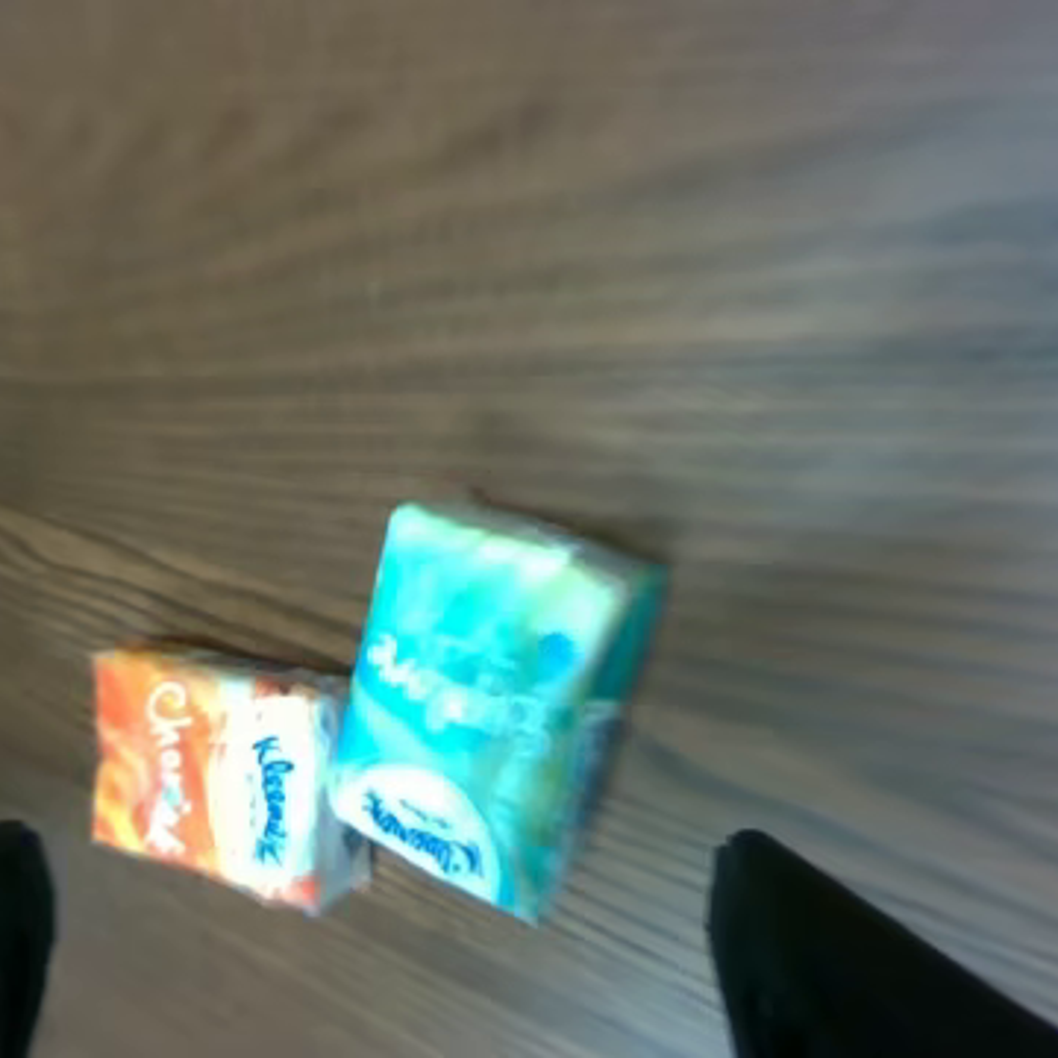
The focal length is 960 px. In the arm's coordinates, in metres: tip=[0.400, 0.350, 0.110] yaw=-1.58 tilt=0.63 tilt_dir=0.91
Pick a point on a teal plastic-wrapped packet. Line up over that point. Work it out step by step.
Teal plastic-wrapped packet: at (509, 627)
Going straight down, the gripper lands at: (676, 666)
Offset right in the image: about -0.025 m
Offset up in the image: about 0.011 m
Image right, in the arm's axes = (cos(yaw), sin(yaw)) = (cos(-1.58), sin(-1.58)) = (-0.009, -1.000)
Image up, in the arm's axes = (-sin(yaw), cos(yaw)) = (1.000, -0.009)
Move = offset right * image right + offset up * image up = -0.025 * (-0.009, -1.000) + 0.011 * (1.000, -0.009) = (0.011, 0.025) m
Goal = tip + move = (0.400, 0.350) + (0.011, 0.025) = (0.411, 0.375) m
Distance to move = sqrt(0.011^2 + 0.025^2) = 0.027 m
Already lined up (within 0.02 m)? 0.027 >= 0.02, so no
